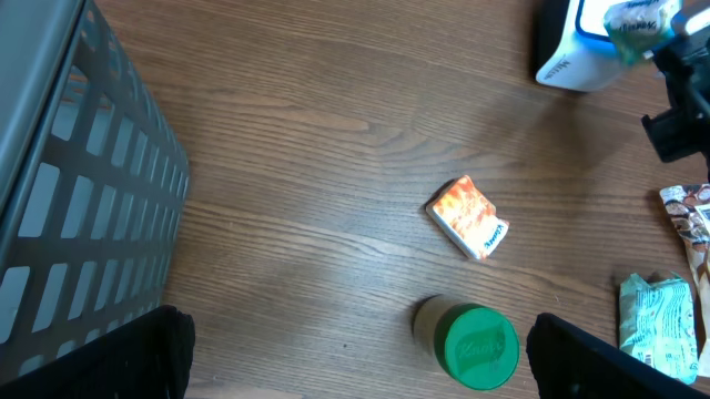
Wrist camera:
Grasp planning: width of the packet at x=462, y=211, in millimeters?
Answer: Approximately 54 millimeters
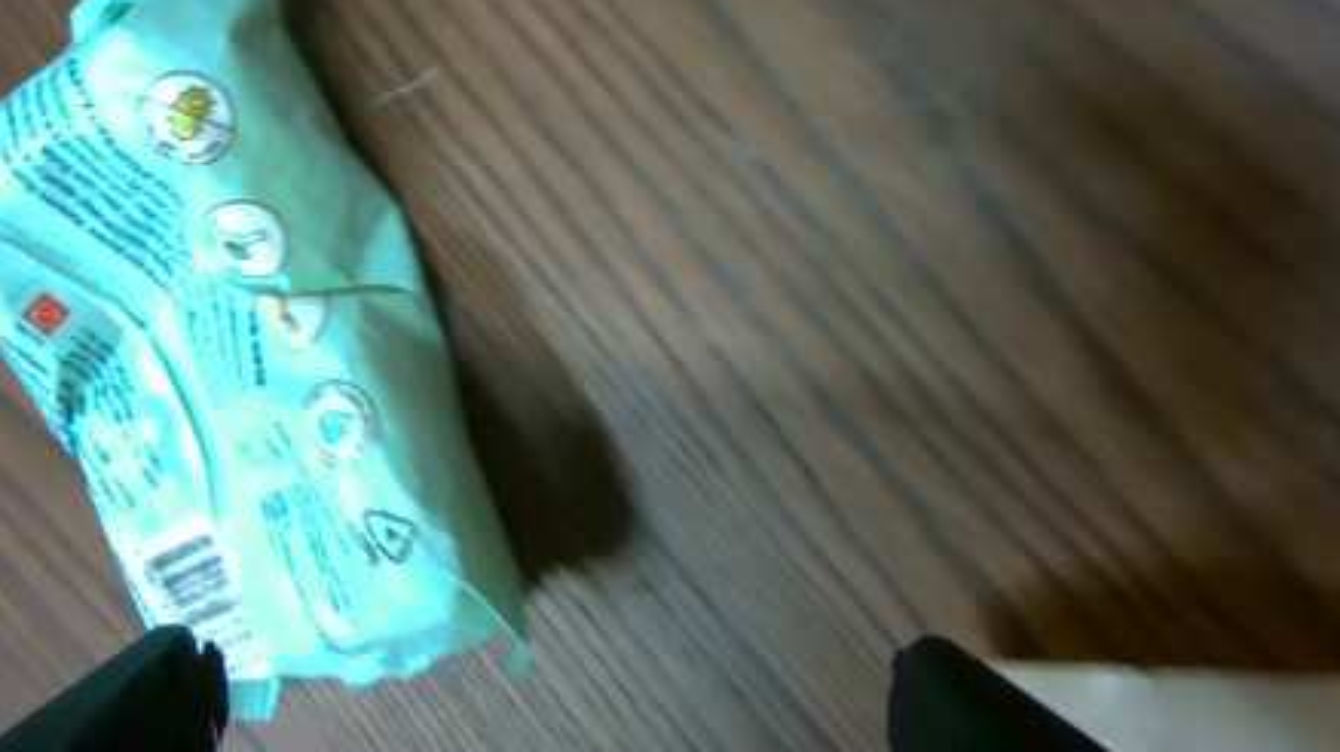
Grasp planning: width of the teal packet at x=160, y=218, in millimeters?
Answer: Approximately 68 millimeters
